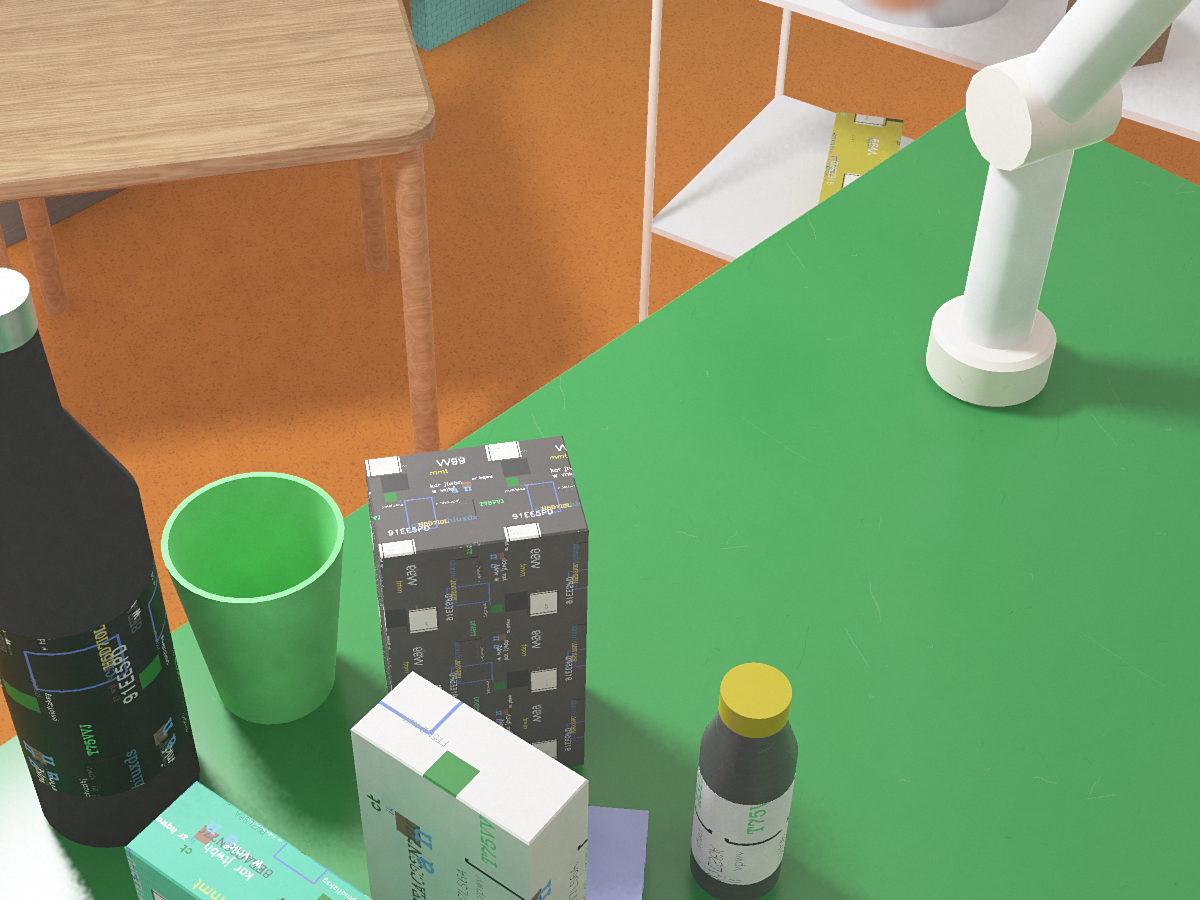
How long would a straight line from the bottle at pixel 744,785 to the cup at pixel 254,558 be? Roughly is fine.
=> ~29 cm
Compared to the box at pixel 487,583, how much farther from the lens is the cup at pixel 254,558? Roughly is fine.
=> 13 cm farther.
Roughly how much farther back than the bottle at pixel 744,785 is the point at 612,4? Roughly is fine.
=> I'd say 191 cm.
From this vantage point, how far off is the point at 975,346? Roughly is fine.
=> 108 cm, roughly.
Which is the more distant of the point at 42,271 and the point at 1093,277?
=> The point at 42,271 is the more distant one.
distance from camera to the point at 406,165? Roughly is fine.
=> Its depth is about 167 cm.
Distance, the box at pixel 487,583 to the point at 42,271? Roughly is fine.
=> About 147 cm, straight-line.
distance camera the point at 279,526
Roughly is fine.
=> 91 cm, roughly.
